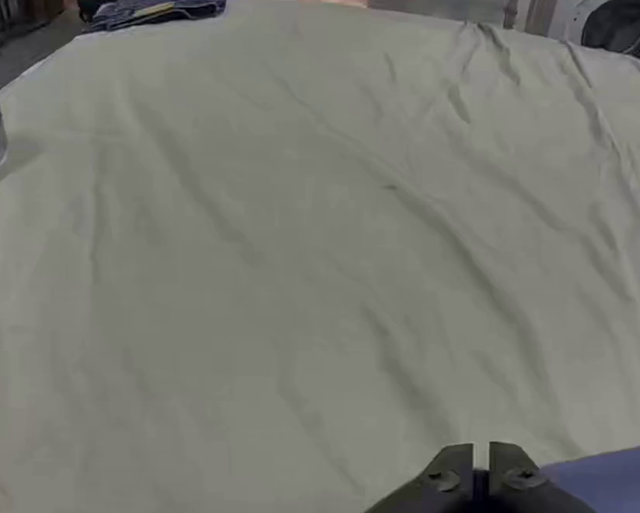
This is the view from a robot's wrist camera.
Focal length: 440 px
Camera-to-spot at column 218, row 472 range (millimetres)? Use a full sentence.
In this image, the depth of the spot at column 218, row 472 is roughly 228 mm.
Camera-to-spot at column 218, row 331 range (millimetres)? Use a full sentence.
Along the camera's viewing axis, the spot at column 218, row 331 is 289 mm out.
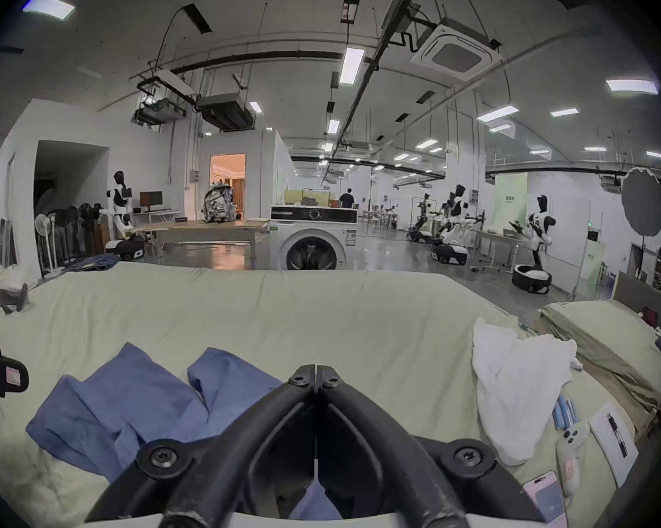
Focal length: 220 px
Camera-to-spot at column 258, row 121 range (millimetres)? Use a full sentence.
In this image, the depth of the spot at column 258, row 121 is roughly 6587 mm.
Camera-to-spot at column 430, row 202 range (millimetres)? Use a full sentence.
Along the camera's viewing axis, the spot at column 430, row 202 is 6436 mm out.
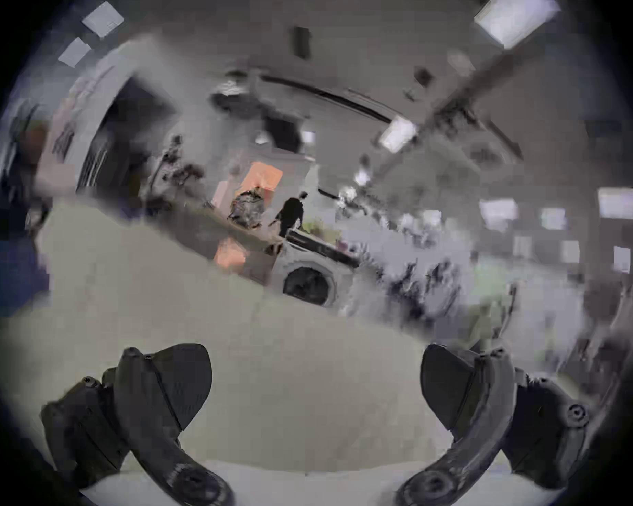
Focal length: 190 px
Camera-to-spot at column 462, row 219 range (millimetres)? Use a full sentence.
In this image, the depth of the spot at column 462, row 219 is roughly 5351 mm.
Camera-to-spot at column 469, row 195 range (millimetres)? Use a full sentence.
Along the camera's viewing axis, the spot at column 469, row 195 is 5455 mm out.
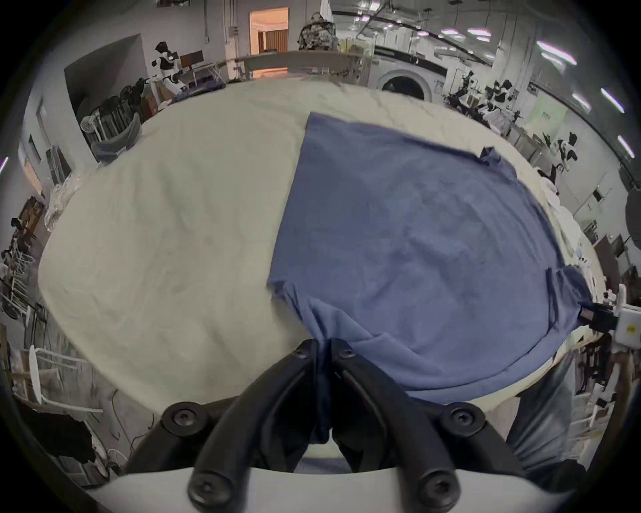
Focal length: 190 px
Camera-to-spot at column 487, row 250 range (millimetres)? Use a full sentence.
In this image, the depth of the spot at column 487, row 250 is roughly 208 mm.
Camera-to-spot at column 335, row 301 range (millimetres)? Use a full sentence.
Along the camera's viewing axis, the spot at column 335, row 301 is 166 mm out.
